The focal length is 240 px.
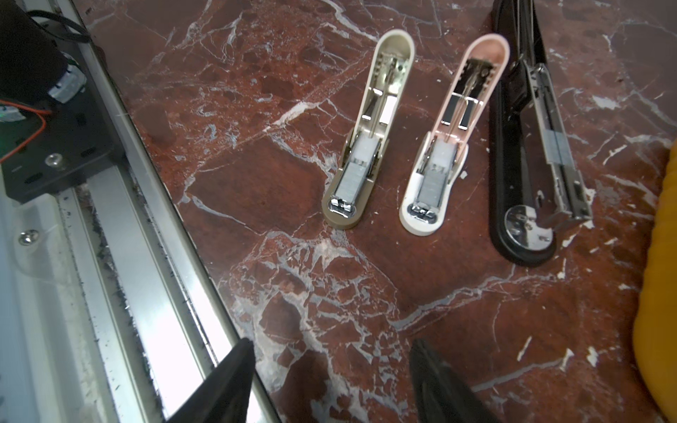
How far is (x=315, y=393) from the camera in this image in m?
0.122

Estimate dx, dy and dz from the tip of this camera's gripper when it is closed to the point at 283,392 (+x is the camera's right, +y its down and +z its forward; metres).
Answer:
(-0.023, 0.036, 0.028)

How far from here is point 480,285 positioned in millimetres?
144

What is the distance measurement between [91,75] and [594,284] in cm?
41.6

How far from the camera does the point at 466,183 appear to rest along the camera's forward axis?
174 millimetres

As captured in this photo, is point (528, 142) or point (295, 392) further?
point (528, 142)

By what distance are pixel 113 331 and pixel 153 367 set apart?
3.3 centimetres

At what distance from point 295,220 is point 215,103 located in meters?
0.128

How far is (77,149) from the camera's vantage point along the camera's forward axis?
0.569 ft

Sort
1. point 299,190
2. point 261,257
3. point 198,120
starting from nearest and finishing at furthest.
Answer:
point 261,257 < point 299,190 < point 198,120

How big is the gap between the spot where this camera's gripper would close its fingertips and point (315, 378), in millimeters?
43

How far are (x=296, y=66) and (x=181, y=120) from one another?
11.3 cm

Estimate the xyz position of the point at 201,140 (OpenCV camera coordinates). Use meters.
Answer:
(-0.102, -0.055, 0.191)

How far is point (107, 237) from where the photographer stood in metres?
0.157

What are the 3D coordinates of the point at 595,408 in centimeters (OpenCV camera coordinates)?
(13.4, 9.2, 12.0)

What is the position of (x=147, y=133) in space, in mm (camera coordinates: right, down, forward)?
(-148, -60, 194)

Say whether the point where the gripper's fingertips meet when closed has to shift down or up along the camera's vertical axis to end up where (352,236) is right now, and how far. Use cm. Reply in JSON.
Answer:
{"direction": "up", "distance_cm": 3.6}

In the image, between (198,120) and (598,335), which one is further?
(198,120)

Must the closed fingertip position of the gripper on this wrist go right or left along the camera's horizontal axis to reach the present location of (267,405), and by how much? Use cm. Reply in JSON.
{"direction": "left", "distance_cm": 3.0}

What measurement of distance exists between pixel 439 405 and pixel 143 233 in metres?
0.184

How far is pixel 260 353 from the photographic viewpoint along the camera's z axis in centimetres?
12.9

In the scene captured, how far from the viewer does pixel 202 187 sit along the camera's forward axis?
0.566 ft

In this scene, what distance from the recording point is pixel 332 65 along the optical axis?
0.748ft

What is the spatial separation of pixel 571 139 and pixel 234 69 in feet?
0.968

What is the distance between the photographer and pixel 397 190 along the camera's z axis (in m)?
0.171

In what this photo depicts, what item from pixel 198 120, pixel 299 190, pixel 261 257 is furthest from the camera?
pixel 198 120

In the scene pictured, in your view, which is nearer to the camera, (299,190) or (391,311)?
(391,311)
